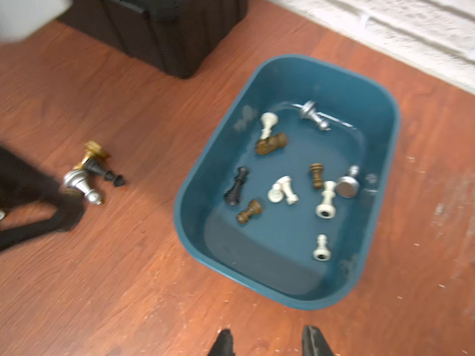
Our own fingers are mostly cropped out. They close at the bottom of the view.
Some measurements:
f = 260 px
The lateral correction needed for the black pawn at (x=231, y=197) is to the left.
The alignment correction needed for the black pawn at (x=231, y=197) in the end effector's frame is 1.9 inches to the left and 1.4 inches down.
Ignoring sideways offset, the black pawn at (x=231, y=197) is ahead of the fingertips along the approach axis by 7.4 inches.
